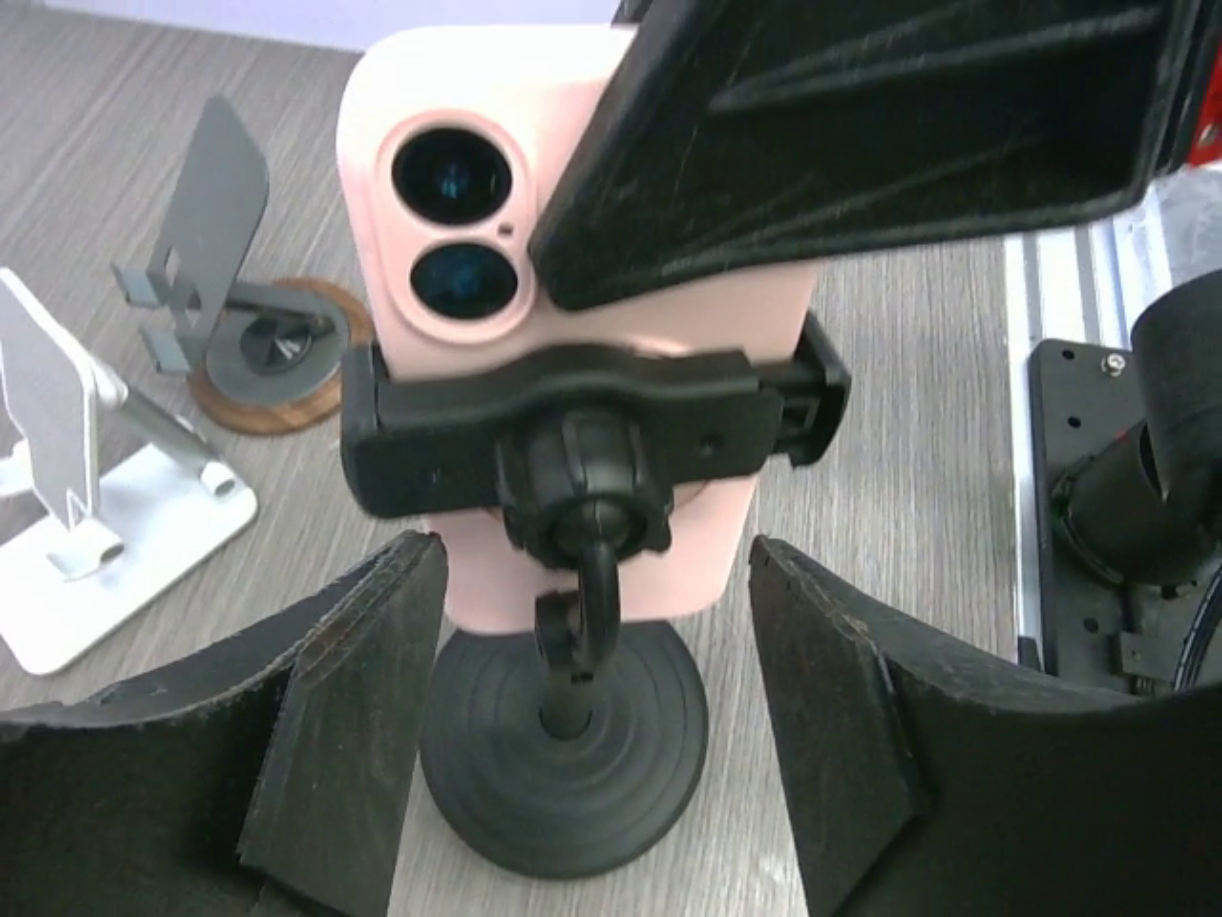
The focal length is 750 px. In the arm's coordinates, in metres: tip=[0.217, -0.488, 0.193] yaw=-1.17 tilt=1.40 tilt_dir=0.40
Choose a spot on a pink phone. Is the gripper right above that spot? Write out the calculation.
Pink phone: at (464, 119)
Where the gripper would land: (595, 554)
Gap right in the picture ≈ -0.014 m
Gap up in the picture ≈ 0.030 m
Picture right, in the arm's axes = (cos(yaw), sin(yaw)) = (cos(-1.17), sin(-1.17)) = (0.390, -0.921)
Picture up, in the arm's axes = (-sin(yaw), cos(yaw)) = (0.921, 0.390)
Move = gap right × picture right + gap up × picture up = -0.014 × (0.390, -0.921) + 0.030 × (0.921, 0.390) = (0.022, 0.025) m
New position = tip + move = (0.217, -0.488) + (0.022, 0.025) = (0.239, -0.463) m
Distance to move = √(0.022² + 0.025²) = 0.033 m
Lined up (within 0.02 m)? 0.033 ≥ 0.02, so no
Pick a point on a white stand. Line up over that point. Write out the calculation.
White stand: at (104, 549)
Where the gripper would land: (595, 554)
Gap right in the picture ≈ -0.188 m
Gap up in the picture ≈ 0.054 m
Picture right, in the arm's axes = (cos(yaw), sin(yaw)) = (cos(-1.17), sin(-1.17)) = (0.390, -0.921)
Picture up, in the arm's axes = (-sin(yaw), cos(yaw)) = (0.921, 0.390)
Move = gap right × picture right + gap up × picture up = -0.188 × (0.390, -0.921) + 0.054 × (0.921, 0.390) = (-0.024, 0.194) m
New position = tip + move = (0.217, -0.488) + (-0.024, 0.194) = (0.193, -0.294) m
Distance to move = √((-0.024)² + 0.194²) = 0.195 m
Lined up before the move (within 0.02 m)? 0.195 ≥ 0.02, so no
